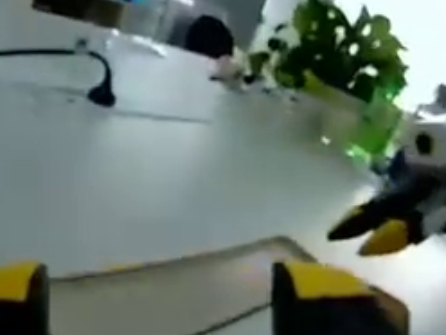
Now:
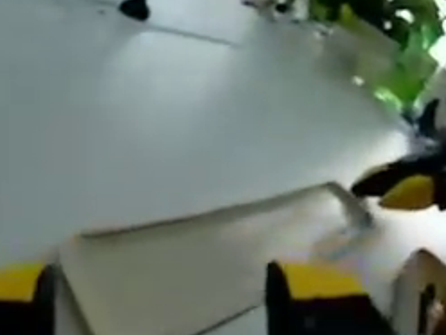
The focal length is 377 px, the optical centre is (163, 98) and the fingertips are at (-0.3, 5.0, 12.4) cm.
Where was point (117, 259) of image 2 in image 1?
[90, 301]
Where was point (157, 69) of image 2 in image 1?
[126, 147]
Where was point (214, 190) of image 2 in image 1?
[177, 245]
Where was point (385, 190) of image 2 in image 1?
[361, 234]
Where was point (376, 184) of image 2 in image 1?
[351, 229]
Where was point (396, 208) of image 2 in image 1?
[372, 254]
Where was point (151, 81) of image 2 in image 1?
[121, 157]
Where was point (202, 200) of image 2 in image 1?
[169, 251]
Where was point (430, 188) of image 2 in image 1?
[404, 230]
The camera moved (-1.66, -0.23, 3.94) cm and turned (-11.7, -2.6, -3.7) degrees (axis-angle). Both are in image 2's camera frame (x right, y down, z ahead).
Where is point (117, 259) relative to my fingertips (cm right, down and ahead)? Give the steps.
Same point in image 1: (90, 301)
Lens distortion: too large to triangulate
Estimated depth ≈ 14.5 cm
Right of the camera ≈ -1.9 cm
Down from the camera ≈ 6.7 cm
From the fingertips = (right, down, depth) - fingertips = (-1.9, 6.7, 14.5) - (-0.3, 5.0, 12.4) = (-1.6, 1.7, 2.1) cm
Between the fingers? no
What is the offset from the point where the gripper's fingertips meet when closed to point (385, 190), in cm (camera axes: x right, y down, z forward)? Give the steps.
Same point in image 1: (361, 234)
Lens distortion: too large to triangulate
Estimated depth ≈ 27.8 cm
Right of the camera ≈ 19.2 cm
Down from the camera ≈ 7.9 cm
From the fingertips = (right, down, depth) - fingertips = (19.2, 7.9, 27.8) - (-0.3, 5.0, 12.4) = (19.5, 2.9, 15.4) cm
Between the fingers? no
